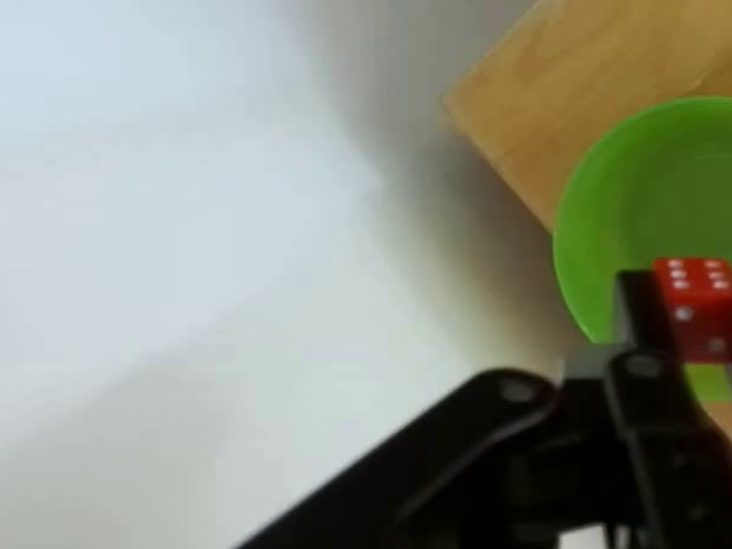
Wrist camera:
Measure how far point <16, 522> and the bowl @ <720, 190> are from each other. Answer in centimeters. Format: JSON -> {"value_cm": 27}
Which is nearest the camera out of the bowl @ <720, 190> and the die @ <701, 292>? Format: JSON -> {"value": "die"}
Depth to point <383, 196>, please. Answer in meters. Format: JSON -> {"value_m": 0.42}
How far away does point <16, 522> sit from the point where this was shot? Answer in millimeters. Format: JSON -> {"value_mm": 248}
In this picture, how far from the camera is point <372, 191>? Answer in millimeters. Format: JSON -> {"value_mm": 417}
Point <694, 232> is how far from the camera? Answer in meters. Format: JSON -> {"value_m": 0.35}
